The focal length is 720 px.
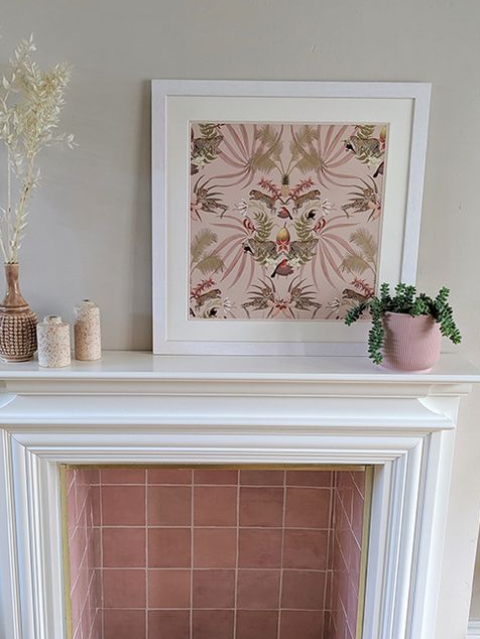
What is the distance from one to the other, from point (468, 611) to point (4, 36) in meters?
1.98

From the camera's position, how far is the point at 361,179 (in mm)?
1841

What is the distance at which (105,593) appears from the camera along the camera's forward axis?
2284mm

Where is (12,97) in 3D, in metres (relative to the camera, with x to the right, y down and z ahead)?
(-0.55, -0.54, 1.76)

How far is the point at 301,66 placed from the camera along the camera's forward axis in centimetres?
179

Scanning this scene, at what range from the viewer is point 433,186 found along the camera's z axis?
1861mm

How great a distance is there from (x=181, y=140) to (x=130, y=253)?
12.0 inches

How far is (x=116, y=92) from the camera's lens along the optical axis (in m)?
1.76

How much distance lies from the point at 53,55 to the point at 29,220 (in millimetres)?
391

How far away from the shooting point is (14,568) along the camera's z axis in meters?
1.77

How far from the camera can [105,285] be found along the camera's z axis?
1.85 m

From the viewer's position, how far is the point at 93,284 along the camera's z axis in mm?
1849

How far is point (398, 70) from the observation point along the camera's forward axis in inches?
71.0

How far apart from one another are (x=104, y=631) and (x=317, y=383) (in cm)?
124

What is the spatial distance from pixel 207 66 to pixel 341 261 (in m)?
0.58

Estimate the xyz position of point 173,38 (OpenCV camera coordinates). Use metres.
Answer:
(-0.16, -0.66, 1.75)

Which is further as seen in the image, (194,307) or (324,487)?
(324,487)

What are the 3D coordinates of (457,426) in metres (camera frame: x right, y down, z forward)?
(0.59, 0.29, 1.98)

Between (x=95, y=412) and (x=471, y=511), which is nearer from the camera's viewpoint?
(x=95, y=412)

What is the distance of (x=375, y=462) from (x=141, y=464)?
1.91 feet
